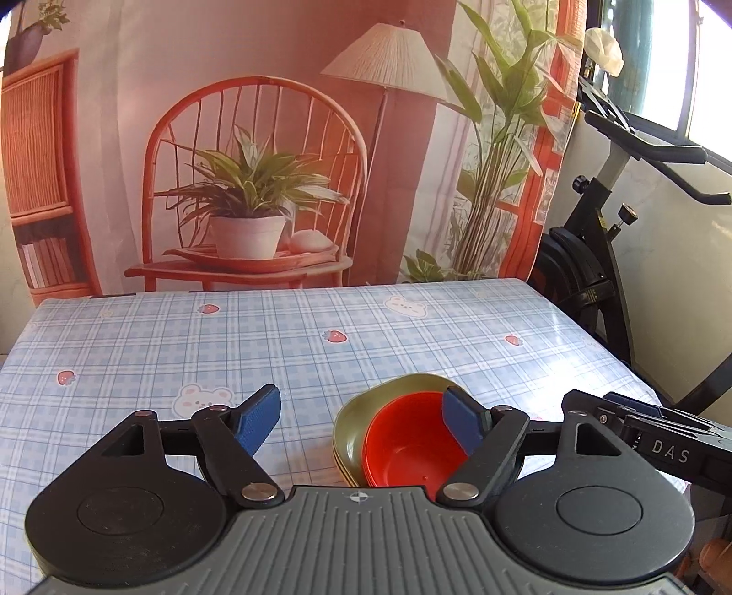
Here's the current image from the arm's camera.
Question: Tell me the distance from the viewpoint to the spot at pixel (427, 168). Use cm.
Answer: 63.2

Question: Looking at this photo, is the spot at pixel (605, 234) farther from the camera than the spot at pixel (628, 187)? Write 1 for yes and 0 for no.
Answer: 0

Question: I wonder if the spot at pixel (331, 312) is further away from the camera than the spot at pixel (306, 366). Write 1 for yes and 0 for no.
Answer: 1

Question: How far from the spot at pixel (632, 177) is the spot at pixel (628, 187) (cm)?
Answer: 4.1

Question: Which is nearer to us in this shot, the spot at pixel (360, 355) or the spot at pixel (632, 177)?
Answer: spot at pixel (360, 355)

